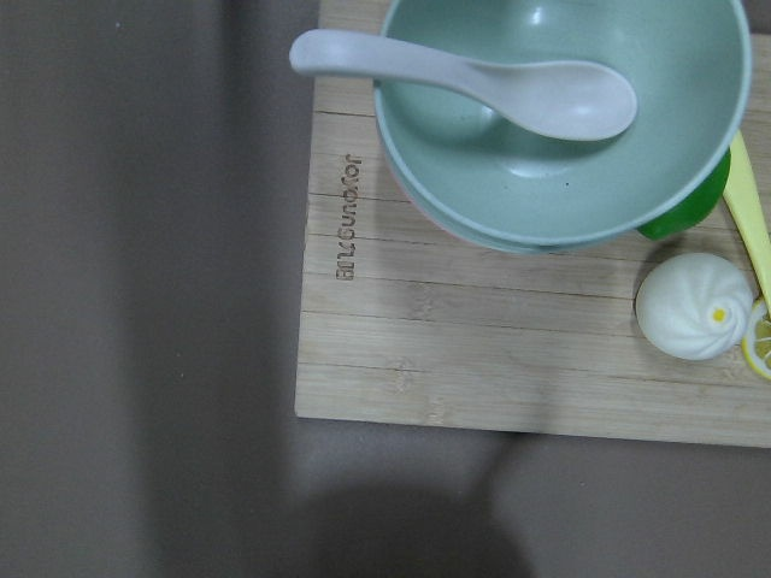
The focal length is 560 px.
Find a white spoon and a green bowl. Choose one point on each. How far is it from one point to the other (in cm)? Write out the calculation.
White spoon: at (560, 99), depth ≈ 24.5 cm
Green bowl: at (507, 187), depth ≈ 25.5 cm
Offset across the image ≈ 4.2 cm
Depth offset = 25.5 - 24.5 = 1.0 cm
Straight-line distance = √(offset across the image² + depth offset²) = √(4.2² + 1.0²) = 4.3 cm
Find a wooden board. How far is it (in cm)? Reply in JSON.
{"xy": [448, 331], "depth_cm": 32.5}
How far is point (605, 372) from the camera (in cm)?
33.0
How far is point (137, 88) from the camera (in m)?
0.314
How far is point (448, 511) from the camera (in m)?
0.351
